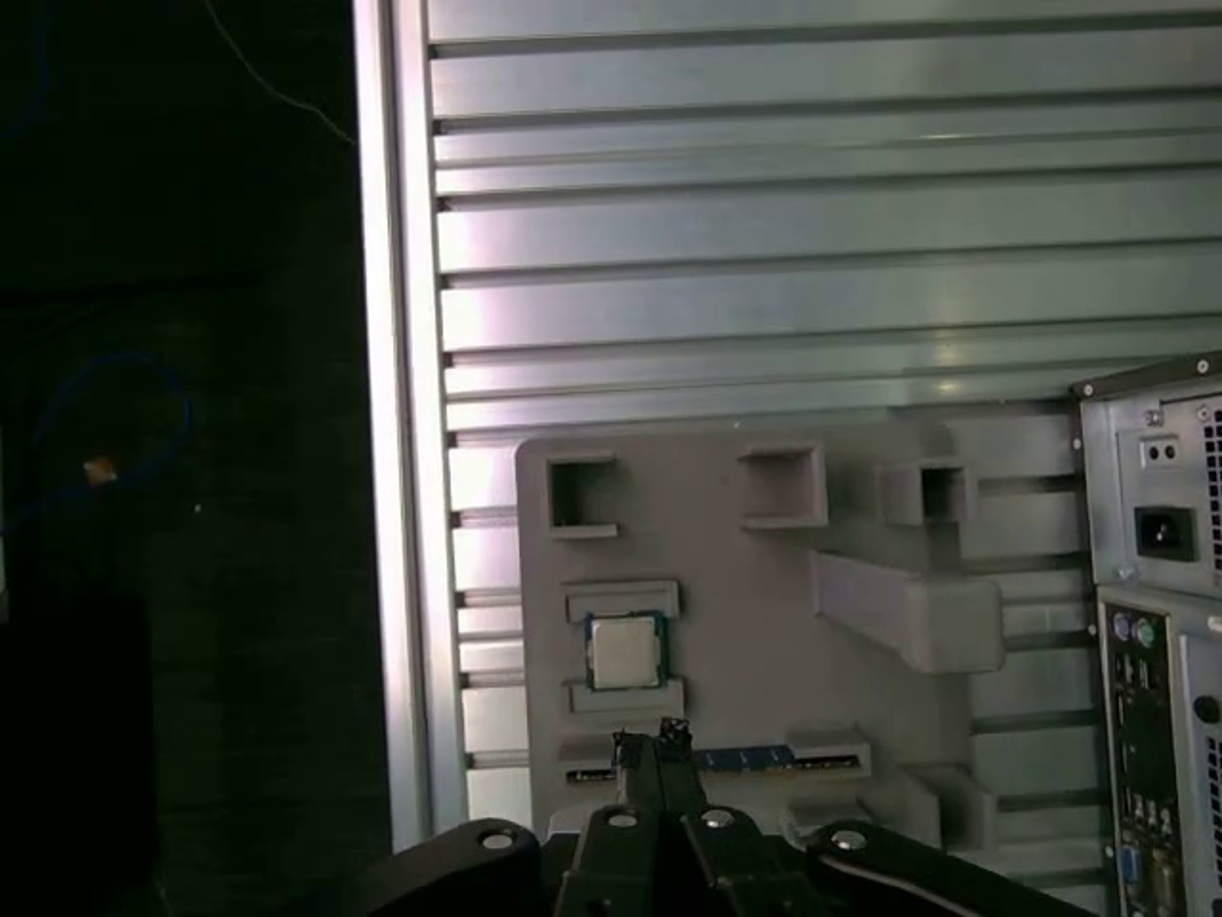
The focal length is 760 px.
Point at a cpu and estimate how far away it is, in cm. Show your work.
Pixel: (625, 652)
Opposite edges: (587, 653), (661, 653)
Size in pixels = 661 − 587 = 74 px
Real size ≈ 3.5 cm
Depth = focal length × real size / size in pixels = 760 × 3.5 / 74 = 35.9 cm
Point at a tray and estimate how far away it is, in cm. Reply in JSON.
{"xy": [764, 595], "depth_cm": 37.2}
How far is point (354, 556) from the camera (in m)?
1.225
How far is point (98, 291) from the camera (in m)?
1.114
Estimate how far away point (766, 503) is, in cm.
37.3
